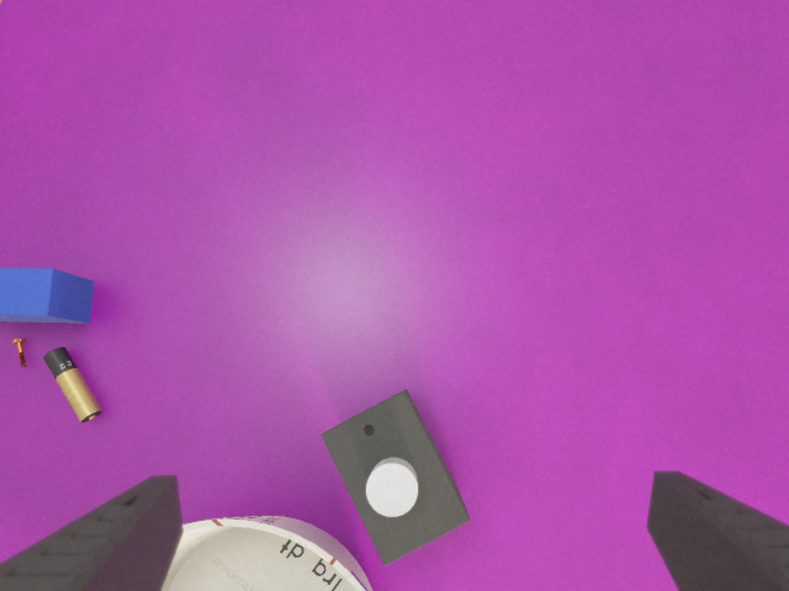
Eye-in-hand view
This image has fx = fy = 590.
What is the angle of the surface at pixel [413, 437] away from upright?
90°
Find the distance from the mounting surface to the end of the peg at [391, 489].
0.8 inches
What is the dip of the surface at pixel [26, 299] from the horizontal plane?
0°
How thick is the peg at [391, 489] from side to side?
1.0 inches
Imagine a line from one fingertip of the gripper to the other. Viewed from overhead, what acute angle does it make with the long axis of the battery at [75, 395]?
56°
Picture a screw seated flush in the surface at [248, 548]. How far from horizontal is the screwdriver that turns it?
90°
